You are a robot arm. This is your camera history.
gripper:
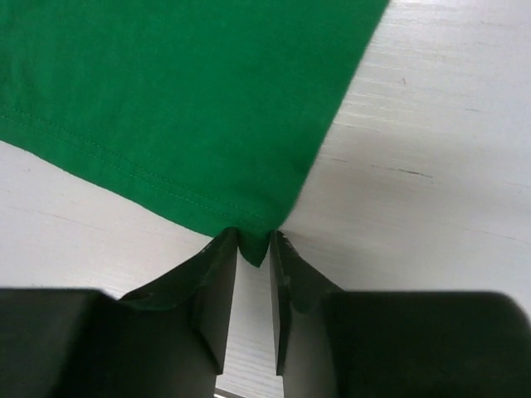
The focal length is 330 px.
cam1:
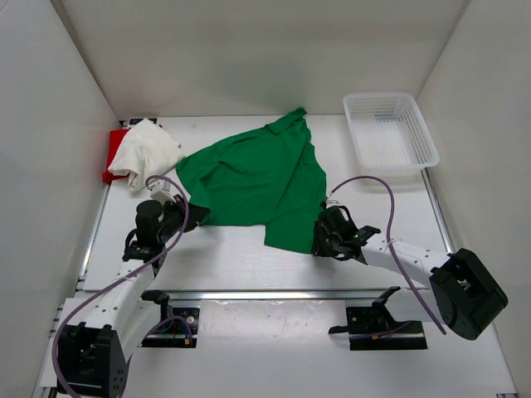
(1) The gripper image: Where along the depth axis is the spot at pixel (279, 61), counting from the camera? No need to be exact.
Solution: 124 mm
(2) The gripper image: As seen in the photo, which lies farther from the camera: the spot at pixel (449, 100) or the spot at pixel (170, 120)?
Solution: The spot at pixel (170, 120)
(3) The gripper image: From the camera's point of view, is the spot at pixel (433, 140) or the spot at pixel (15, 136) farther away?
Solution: The spot at pixel (15, 136)
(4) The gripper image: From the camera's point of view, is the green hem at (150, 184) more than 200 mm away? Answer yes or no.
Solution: No
